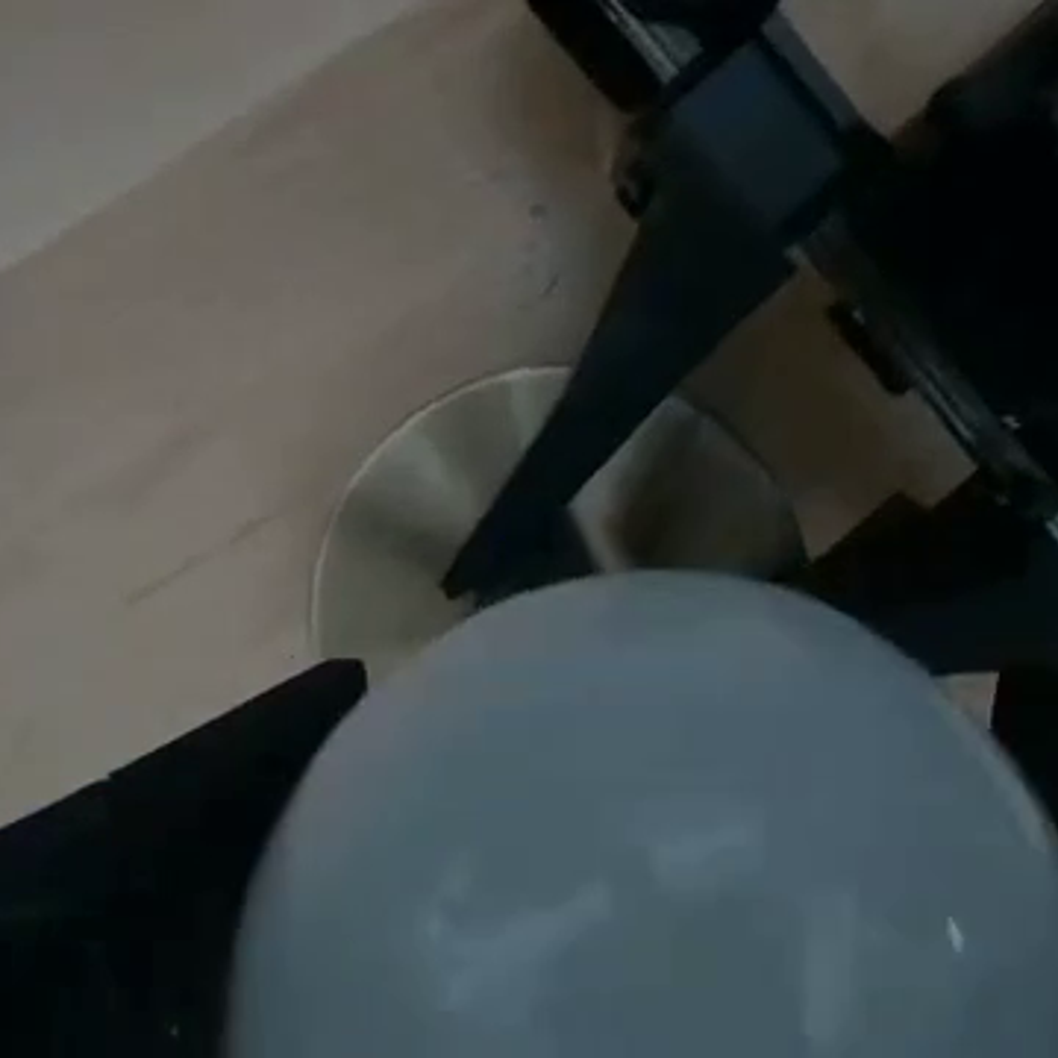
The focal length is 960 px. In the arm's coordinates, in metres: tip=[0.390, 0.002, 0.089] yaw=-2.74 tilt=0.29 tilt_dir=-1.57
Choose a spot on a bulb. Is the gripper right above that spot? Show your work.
Bulb: pixel (668, 836)
Spot straight below the gripper: (673, 695)
Error right in the image ≈ -0.009 m
Error up in the image ≈ 0.001 m
Image right, in the arm's axes = (cos(yaw), sin(yaw)) = (cos(-2.74), sin(-2.74)) = (-0.920, -0.391)
Image up, in the arm's axes = (-sin(yaw), cos(yaw)) = (0.391, -0.920)
Move = error right × image right + error up × image up = -0.009 × (-0.920, -0.391) + 0.001 × (0.391, -0.920) = (0.009, 0.003) m
Goal = tip + move = (0.390, 0.002) + (0.009, 0.003) = (0.399, 0.005) m
Length of the move = √(0.009² + 0.003²) = 0.009 m
Lined up (within 0.02 m)? 0.009 < 0.02, so yes
